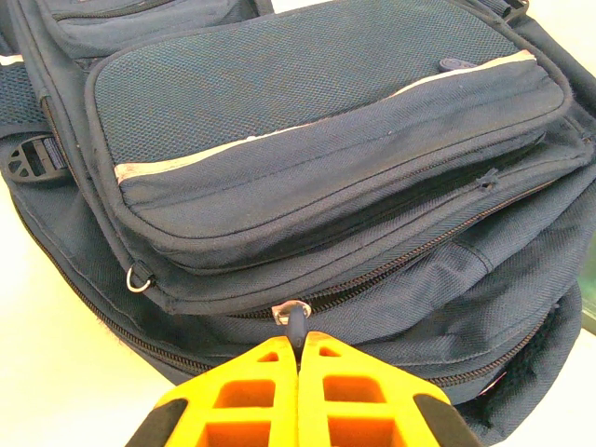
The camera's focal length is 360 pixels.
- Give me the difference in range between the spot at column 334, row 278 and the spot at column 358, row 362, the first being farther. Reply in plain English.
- Taking the spot at column 358, row 362 as the reference, the spot at column 334, row 278 is farther away by 6.2 cm.
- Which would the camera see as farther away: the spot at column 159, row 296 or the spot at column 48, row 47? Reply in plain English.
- Of the spot at column 159, row 296 and the spot at column 48, row 47, the one farther from the camera is the spot at column 48, row 47.
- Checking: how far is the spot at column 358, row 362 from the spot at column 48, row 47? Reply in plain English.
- The vector from the spot at column 358, row 362 to the spot at column 48, row 47 has a length of 24.0 cm.
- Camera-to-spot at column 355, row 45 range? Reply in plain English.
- The distance from the camera to the spot at column 355, row 45 is 19.4 cm.
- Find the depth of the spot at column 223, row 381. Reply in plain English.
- The photo places the spot at column 223, row 381 at a depth of 7.0 cm.
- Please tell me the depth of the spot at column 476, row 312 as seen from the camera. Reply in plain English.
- From the viewpoint of this photo, the spot at column 476, row 312 is 16.4 cm away.
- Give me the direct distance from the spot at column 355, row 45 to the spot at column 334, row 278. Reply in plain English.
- The direct distance between the spot at column 355, row 45 and the spot at column 334, row 278 works out to 13.1 cm.
